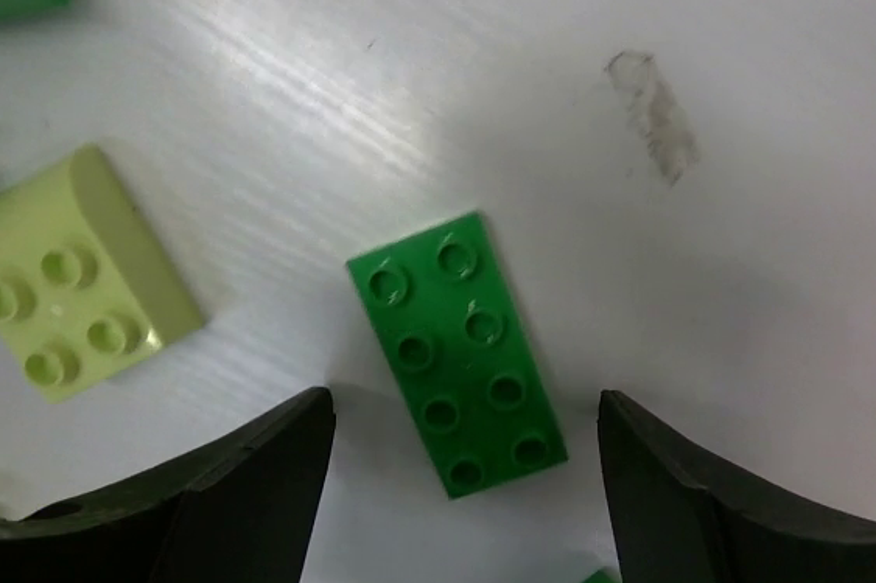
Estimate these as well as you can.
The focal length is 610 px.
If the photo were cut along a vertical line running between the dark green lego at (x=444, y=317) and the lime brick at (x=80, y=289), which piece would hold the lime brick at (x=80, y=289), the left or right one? left
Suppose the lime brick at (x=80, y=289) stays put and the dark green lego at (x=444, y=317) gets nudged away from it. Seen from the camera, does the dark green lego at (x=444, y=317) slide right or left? right
